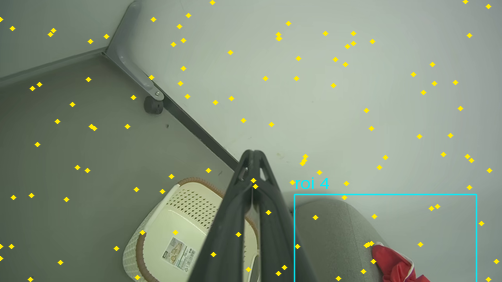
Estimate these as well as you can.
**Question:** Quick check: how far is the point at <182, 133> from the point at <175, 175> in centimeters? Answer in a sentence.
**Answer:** The distance is about 17.7 cm.

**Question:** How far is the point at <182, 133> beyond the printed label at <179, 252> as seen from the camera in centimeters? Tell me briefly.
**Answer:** 19.9 cm more distance.

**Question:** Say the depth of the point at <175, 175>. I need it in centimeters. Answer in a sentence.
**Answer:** The camera is 61.4 cm from the point at <175, 175>.

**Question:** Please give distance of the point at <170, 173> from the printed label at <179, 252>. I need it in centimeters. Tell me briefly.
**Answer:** Around 23.5 cm.

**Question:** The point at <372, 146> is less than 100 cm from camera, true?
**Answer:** yes

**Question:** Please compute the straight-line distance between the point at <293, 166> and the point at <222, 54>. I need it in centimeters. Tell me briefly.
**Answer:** Straight line: 47.6 cm.

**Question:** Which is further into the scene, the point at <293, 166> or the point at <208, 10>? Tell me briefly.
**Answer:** Looks like the point at <293, 166>.

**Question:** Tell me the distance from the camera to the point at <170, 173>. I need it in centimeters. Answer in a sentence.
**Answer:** It's roughly 60.3 cm from the lens.

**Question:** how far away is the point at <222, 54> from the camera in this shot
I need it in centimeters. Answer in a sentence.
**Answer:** It's 56.3 cm away.

